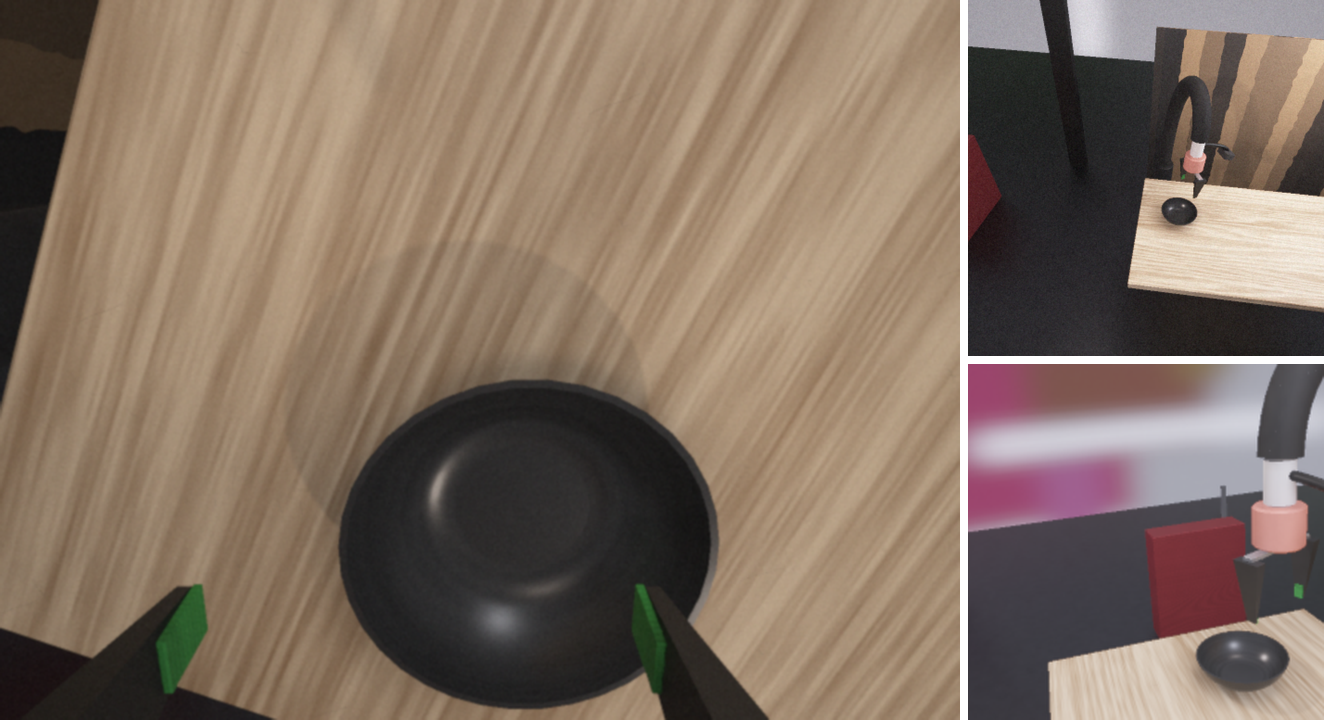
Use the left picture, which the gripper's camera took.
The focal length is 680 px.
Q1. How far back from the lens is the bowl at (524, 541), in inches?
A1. 11.7

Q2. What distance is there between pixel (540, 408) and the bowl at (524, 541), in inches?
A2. 2.6

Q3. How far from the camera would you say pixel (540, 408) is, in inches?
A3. 10.7

